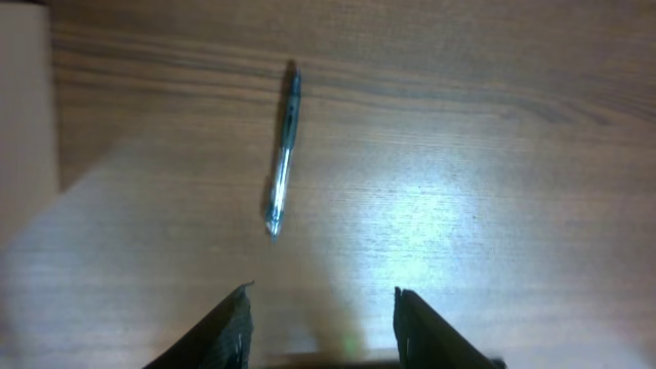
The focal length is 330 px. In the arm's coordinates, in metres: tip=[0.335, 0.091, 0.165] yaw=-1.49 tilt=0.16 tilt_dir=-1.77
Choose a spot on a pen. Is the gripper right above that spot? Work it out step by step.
Pen: pixel (290, 121)
Going straight down, the gripper lands at: (291, 127)
Error right in the image ~ -0.001 m
Error up in the image ~ 0.004 m
Image right, in the arm's axes = (cos(yaw), sin(yaw)) = (cos(-1.49), sin(-1.49)) = (0.081, -0.997)
Image up, in the arm's axes = (-sin(yaw), cos(yaw)) = (0.997, 0.081)
Move = error right * image right + error up * image up = -0.001 * (0.081, -0.997) + 0.004 * (0.997, 0.081) = (0.004, 0.001) m
Target = tip + move = (0.335, 0.091) + (0.004, 0.001) = (0.339, 0.092) m
Distance to move = sqrt(0.004**2 + 0.001**2) = 0.004 m
Lined up (within 0.02 m)? 0.004 < 0.02, so yes
